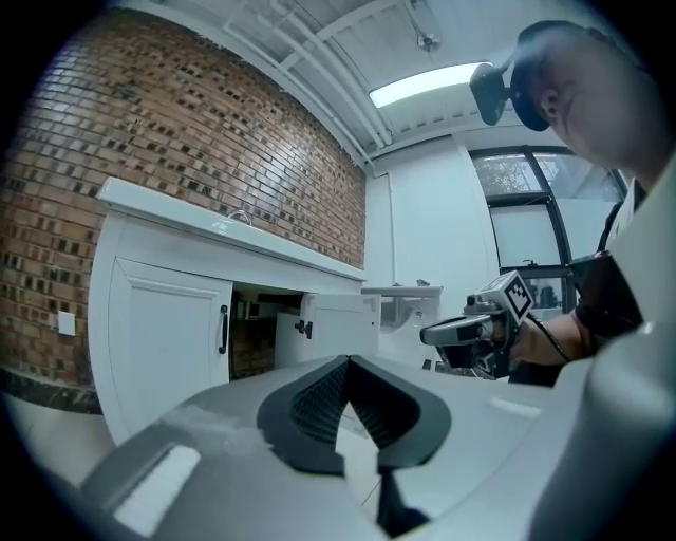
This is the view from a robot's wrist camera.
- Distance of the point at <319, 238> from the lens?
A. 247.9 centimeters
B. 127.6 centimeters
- B. 127.6 centimeters
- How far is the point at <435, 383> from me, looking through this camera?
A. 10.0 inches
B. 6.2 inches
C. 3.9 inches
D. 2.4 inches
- D. 2.4 inches
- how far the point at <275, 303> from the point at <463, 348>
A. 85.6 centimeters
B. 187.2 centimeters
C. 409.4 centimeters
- A. 85.6 centimeters
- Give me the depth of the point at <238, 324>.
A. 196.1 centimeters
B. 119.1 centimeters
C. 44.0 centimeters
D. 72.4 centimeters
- D. 72.4 centimeters
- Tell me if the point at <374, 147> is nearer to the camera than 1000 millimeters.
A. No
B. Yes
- A. No
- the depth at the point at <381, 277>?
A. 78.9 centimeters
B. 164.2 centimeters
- B. 164.2 centimeters
